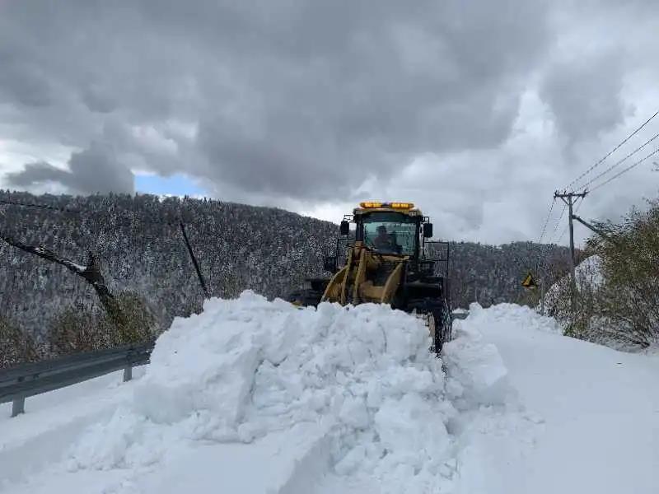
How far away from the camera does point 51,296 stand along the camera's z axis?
5522 centimetres

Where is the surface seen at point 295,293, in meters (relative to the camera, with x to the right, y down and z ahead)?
(-0.78, 1.07, 11.53)

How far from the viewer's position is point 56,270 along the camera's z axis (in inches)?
2680

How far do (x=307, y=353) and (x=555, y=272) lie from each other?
42682 mm

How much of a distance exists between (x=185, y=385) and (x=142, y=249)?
56826 mm

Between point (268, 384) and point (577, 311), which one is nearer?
point (268, 384)

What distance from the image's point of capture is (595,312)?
55.8 ft

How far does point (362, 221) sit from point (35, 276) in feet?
249

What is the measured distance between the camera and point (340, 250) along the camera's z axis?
13.3 meters

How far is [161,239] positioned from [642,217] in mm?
47924

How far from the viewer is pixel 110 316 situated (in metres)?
14.8

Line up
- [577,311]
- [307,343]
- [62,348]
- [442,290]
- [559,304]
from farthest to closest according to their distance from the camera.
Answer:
[559,304]
[577,311]
[62,348]
[442,290]
[307,343]

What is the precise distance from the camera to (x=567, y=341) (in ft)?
50.1

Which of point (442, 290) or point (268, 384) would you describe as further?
point (442, 290)

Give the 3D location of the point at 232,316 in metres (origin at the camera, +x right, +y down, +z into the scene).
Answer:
(-1.34, 0.96, 6.94)

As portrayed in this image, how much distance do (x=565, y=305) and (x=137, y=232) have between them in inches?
1949

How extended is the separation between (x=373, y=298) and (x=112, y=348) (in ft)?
15.1

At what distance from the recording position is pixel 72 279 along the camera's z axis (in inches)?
2072

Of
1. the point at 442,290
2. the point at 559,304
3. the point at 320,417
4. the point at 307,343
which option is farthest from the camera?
the point at 559,304

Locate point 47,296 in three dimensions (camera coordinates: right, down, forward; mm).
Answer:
(-34784, 6144, 62031)

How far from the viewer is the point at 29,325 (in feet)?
72.4

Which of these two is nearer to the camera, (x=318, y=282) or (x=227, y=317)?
(x=227, y=317)

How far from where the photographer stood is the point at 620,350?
53.7 feet
